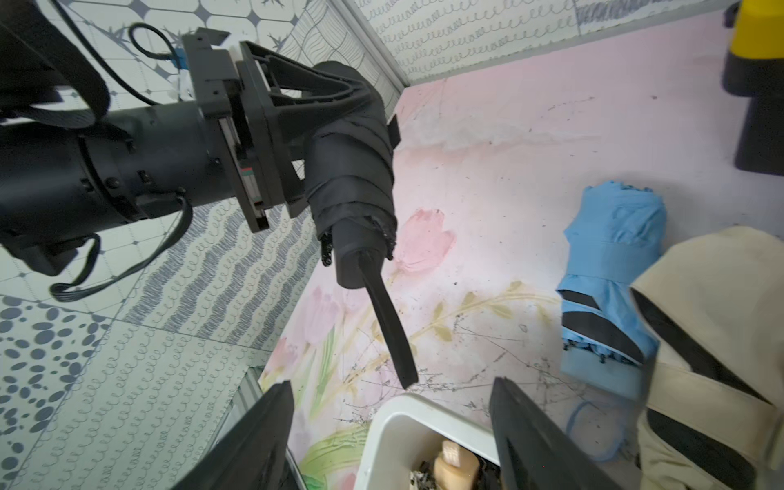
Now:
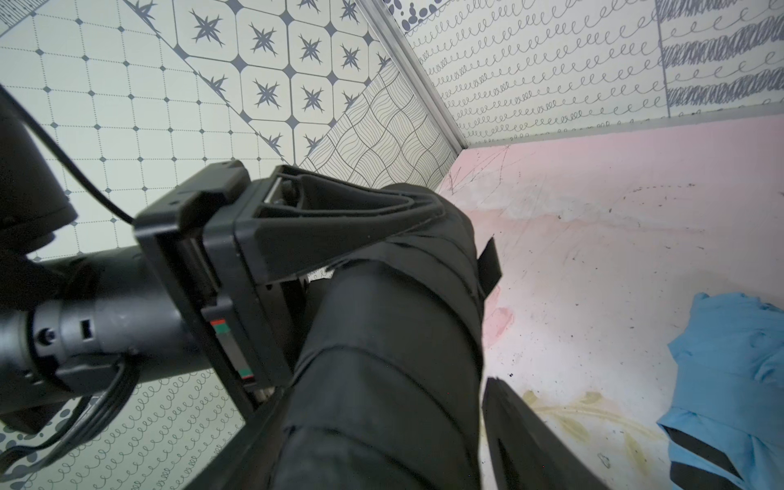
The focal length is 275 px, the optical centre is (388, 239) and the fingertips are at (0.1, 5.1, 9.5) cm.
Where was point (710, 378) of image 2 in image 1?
[587, 247]
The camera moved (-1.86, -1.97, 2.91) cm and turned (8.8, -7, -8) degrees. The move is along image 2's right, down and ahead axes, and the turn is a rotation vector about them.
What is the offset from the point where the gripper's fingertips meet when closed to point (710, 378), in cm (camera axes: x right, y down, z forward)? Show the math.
Same point in image 1: (587, 247)
Lens distortion: small
With the camera's turn undone = (587, 247) rotated by (-8.8, 7, 8) degrees = (643, 327)
Shift in x = 643 - 710 = -67 px
Pixels from centre = 643 - 388 = 255 px
Depth = (focal length × move right - pixels from centre × move ahead) / shift = (275 × (-1.86) - 255 × 2.91) / (-67) = (-511.5 - 742.05) / (-67) = -1253.55 / (-67) = 18.7 cm
Right of the camera ≈ 22.0 cm
Down from the camera ≈ 8.9 cm
From the fingertips = (right, down, depth) - fingertips = (22.0, 8.9, 18.7) - (0.1, 5.1, 9.5) = (21.9, 3.8, 9.2) cm
Between the fingers? no
